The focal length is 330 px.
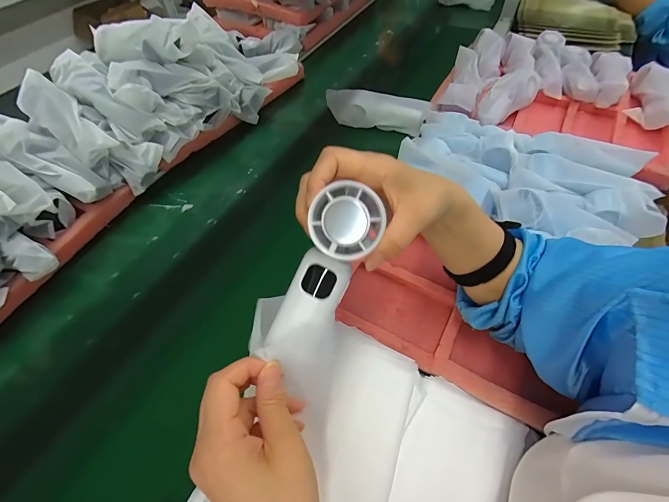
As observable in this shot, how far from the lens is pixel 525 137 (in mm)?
570

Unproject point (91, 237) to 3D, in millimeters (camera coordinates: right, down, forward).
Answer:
(-392, -22, 539)

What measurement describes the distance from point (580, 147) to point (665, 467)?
0.502m

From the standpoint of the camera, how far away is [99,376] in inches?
18.09

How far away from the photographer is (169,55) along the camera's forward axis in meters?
0.585

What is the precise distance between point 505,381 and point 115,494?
486mm

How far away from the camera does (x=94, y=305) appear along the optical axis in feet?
1.606

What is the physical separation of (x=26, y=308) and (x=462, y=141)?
2.387 feet

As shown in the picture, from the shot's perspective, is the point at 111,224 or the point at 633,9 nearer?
the point at 111,224

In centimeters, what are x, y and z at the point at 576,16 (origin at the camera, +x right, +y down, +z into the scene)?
(68.6, -66.4, 95.0)

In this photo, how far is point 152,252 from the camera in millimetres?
540

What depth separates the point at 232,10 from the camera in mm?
914

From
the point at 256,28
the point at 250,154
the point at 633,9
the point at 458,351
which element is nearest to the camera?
the point at 458,351

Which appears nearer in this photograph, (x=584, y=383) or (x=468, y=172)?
(x=584, y=383)

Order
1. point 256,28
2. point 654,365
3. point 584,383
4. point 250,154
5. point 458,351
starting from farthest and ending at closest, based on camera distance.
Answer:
point 256,28, point 250,154, point 458,351, point 584,383, point 654,365

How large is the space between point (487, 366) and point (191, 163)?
62.7cm

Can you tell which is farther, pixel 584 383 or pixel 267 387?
pixel 584 383

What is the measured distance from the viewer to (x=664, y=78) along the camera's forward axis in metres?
0.661

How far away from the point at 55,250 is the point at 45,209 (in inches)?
2.53

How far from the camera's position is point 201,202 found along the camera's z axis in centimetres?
62.6

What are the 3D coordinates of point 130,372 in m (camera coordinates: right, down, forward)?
(-0.292, 0.174, 0.479)

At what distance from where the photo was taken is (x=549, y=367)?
32.6 centimetres

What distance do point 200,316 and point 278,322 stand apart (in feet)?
1.141
